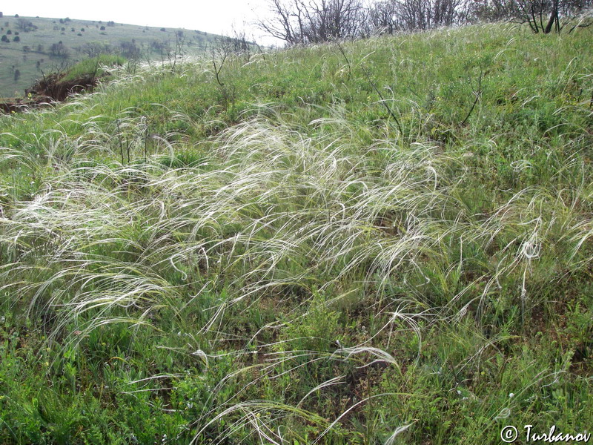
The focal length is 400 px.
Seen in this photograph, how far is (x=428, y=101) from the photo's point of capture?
14.9 ft

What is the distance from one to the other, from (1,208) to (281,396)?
3154 millimetres

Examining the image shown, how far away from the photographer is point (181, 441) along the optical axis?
180 cm

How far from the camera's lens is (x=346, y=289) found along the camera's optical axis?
2.61m

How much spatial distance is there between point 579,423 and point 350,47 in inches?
321

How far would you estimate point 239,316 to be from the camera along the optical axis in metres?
2.46

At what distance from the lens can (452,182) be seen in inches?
133

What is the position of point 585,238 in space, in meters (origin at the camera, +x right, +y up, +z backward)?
(1.67, -0.09, -2.33)

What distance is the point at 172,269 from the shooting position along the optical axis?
115 inches

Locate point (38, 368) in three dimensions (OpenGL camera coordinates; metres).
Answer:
(-1.41, -0.79, -2.20)

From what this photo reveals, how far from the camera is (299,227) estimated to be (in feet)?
10.5

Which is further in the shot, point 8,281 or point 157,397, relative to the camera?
point 8,281

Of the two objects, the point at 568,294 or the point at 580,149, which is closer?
the point at 568,294

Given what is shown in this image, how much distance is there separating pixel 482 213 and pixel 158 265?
2412mm

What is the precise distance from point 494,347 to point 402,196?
1459 mm

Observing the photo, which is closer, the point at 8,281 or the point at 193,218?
the point at 8,281

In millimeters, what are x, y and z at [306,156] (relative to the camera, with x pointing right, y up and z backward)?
(99, 655, -3986)

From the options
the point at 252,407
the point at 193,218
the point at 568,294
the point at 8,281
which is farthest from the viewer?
the point at 193,218

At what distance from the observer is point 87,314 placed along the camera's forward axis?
2.55m

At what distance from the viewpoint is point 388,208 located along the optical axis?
10.2 ft

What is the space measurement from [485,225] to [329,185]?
4.14 feet

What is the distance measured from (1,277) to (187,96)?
173 inches

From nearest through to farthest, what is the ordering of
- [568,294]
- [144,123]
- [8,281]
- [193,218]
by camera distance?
[568,294] → [8,281] → [193,218] → [144,123]
